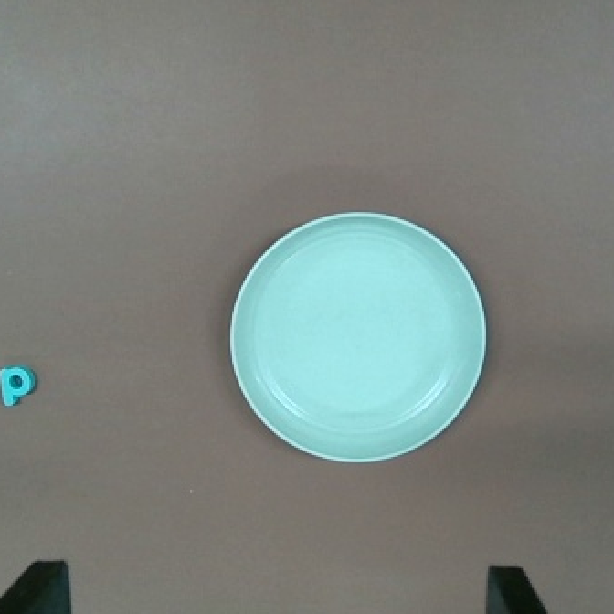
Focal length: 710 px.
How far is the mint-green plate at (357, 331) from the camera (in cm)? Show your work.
Real span ≈ 19.9 cm
Edges: (231, 338), (485, 338)
Apparent span = 485 - 231 = 254 px
Distance = focal length * real span / apparent span = 710 * 19.9 / 254 = 55.6 cm
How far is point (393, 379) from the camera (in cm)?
57.6
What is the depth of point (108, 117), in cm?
54.1
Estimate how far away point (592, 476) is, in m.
0.598
